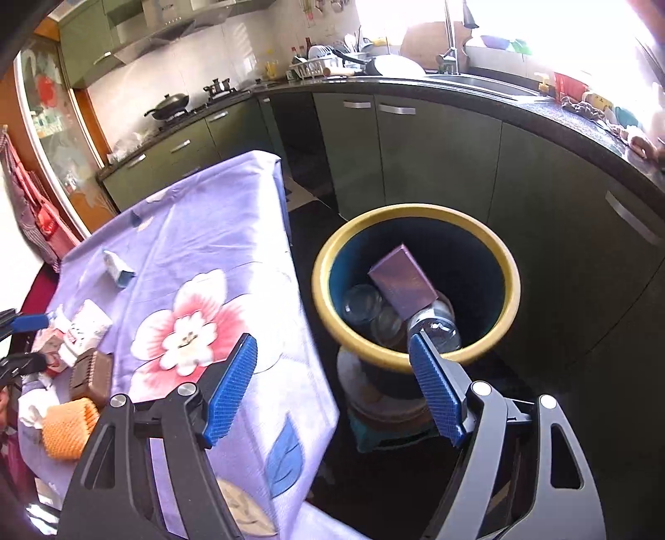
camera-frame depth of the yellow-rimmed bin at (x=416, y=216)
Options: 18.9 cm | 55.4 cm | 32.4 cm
32.4 cm
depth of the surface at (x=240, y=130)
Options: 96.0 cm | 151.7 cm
151.7 cm
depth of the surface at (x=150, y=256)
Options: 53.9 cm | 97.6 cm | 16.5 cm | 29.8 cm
29.8 cm
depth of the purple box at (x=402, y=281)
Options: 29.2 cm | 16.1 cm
29.2 cm
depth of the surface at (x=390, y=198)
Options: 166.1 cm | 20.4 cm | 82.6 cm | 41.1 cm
82.6 cm
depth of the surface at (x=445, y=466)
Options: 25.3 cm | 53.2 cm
53.2 cm
